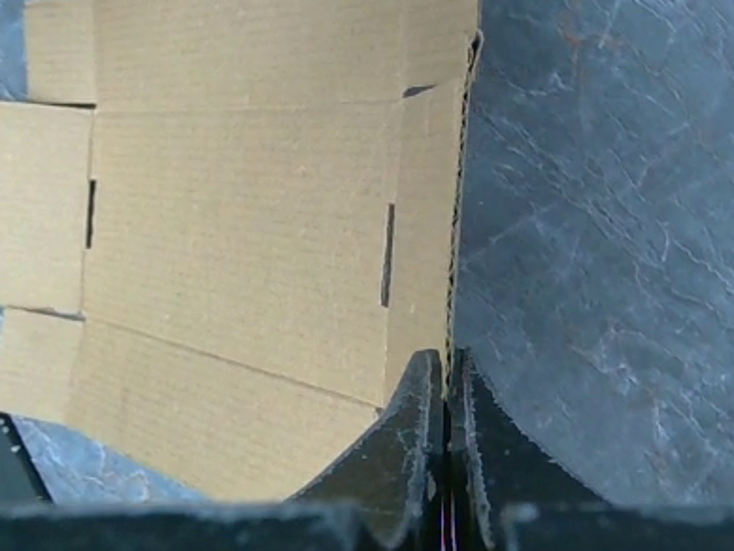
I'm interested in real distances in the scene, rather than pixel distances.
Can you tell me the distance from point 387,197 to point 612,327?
0.492 ft

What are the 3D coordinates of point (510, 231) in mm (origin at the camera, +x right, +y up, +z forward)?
(62, 19, 315)

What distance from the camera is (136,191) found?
0.965ft

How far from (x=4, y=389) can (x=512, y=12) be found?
0.276 m

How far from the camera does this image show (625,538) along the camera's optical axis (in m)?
0.032

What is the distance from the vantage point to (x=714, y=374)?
11.86 inches

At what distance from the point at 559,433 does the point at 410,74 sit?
0.597ft

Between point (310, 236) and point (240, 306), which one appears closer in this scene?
point (310, 236)

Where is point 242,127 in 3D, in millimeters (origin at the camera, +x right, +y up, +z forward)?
(-41, 50, 254)

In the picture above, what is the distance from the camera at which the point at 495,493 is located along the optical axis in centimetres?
7.8

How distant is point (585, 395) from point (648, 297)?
50 mm

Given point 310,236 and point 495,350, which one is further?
point 495,350

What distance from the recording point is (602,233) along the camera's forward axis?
309 mm

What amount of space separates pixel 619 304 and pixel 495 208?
6.8 centimetres

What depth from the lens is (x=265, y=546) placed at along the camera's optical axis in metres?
0.034

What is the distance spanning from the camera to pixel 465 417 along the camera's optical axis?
0.106 m

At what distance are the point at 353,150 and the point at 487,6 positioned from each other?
0.142 metres

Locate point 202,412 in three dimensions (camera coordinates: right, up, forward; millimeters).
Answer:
(-57, -48, 269)

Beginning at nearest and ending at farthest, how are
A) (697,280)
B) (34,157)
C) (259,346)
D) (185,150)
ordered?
1. (259,346)
2. (185,150)
3. (697,280)
4. (34,157)

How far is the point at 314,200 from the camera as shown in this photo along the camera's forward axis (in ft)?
0.754

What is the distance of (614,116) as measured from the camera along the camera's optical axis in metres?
0.310

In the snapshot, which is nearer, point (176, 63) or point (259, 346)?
point (259, 346)

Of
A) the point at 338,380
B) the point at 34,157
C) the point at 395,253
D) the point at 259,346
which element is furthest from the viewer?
the point at 34,157
